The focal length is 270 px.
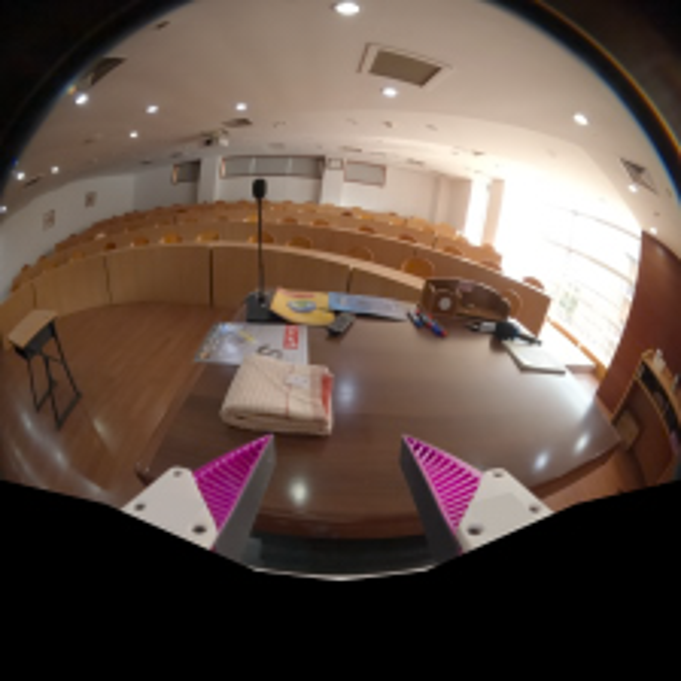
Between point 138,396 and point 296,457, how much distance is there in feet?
6.194

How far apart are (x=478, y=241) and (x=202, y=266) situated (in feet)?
20.671

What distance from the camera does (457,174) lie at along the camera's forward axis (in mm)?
5415

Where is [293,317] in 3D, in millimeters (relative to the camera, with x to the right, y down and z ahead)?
(-147, -68, 813)

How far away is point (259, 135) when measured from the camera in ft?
11.421

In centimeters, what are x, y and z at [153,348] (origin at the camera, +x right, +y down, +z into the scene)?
(-181.0, 8.2, 210.2)

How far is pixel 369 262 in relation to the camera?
257.6cm

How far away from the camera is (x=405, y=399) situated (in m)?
0.548

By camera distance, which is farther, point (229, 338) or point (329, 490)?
point (229, 338)

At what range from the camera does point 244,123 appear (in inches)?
101.91

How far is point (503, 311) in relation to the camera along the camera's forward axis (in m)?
1.030

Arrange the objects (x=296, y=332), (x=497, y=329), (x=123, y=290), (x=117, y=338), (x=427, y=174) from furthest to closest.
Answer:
(x=427, y=174)
(x=123, y=290)
(x=117, y=338)
(x=497, y=329)
(x=296, y=332)

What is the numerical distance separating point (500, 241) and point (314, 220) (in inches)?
164.42

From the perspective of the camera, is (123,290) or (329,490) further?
(123,290)

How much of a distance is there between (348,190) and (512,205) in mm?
4410

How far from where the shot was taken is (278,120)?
8.561 ft

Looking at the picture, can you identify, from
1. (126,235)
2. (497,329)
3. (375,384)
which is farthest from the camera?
(126,235)

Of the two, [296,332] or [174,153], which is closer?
[296,332]

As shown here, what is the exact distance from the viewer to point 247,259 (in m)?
2.678

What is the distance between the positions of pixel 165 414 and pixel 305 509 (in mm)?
310

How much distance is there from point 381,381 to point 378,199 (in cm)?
748.4

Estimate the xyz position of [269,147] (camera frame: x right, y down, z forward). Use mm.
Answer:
(-1662, -4440, 4785)

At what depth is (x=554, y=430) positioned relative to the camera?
1.536 feet
